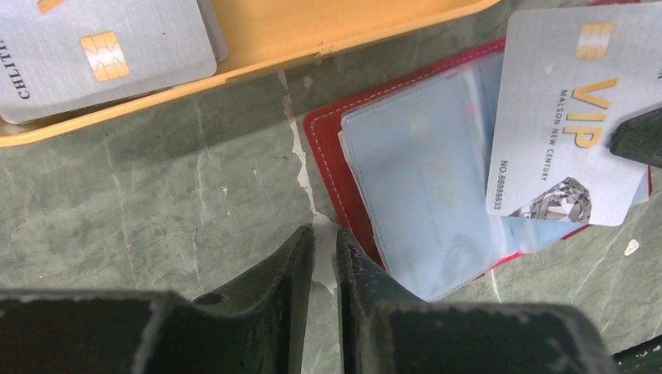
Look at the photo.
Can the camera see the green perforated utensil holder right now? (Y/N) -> N.
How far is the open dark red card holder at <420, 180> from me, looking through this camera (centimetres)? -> Roughly 14.8 centimeters from the viewpoint.
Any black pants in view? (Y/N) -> N.
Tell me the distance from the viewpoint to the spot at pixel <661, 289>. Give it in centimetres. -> It's 21.3 centimeters away.
